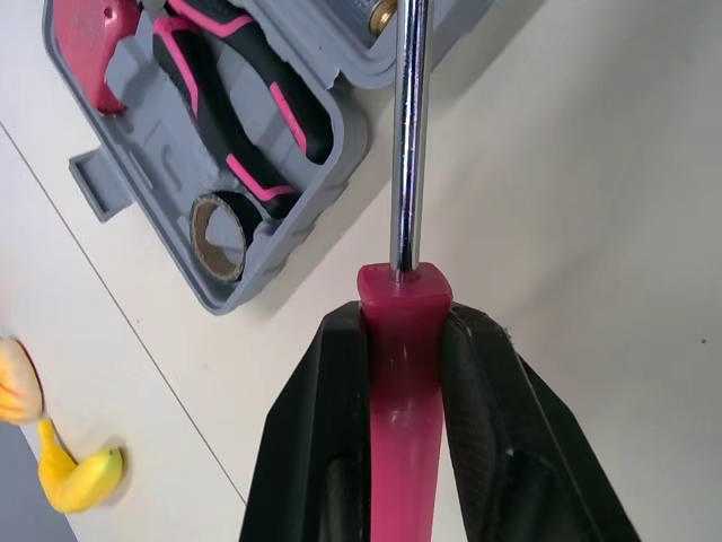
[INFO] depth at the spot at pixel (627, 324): 5.0 in
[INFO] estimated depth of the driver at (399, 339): 3.4 in
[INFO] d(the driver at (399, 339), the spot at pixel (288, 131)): 4.7 in
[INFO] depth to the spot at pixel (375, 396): 3.6 in
